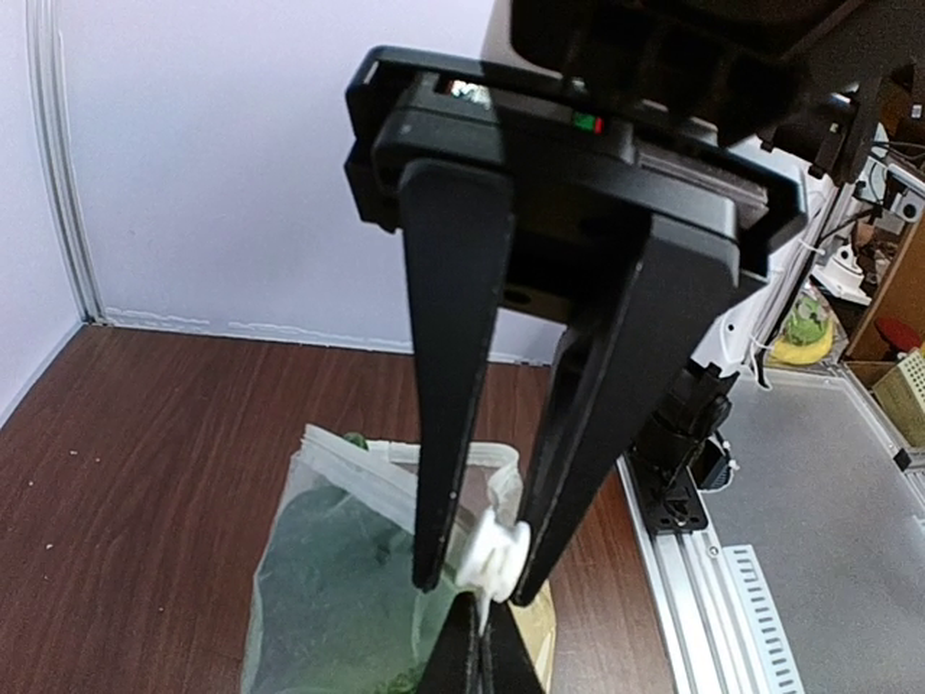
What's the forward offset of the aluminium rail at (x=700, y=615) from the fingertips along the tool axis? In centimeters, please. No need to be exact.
Looks like 17 cm.

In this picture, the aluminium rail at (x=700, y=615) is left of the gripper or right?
The aluminium rail at (x=700, y=615)? right.

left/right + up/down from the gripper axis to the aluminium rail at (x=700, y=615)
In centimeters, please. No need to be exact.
Move 20 cm right and 27 cm down.

